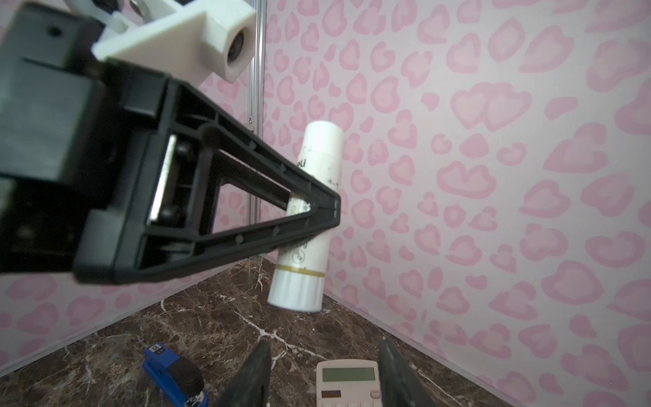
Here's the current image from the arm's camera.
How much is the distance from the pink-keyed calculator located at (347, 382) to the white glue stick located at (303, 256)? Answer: Roughly 411mm in a straight line.
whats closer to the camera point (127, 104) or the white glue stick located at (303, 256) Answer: Point (127, 104) is nearer.
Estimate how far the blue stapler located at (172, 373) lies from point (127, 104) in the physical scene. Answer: roughly 443mm
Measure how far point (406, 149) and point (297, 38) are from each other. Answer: Approximately 417mm.
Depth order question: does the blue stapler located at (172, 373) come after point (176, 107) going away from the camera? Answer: yes
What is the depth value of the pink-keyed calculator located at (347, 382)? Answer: The camera is 405mm from the pink-keyed calculator located at (347, 382).
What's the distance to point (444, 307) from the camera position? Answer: It's about 513mm away.
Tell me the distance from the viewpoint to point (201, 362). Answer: 438mm or so.
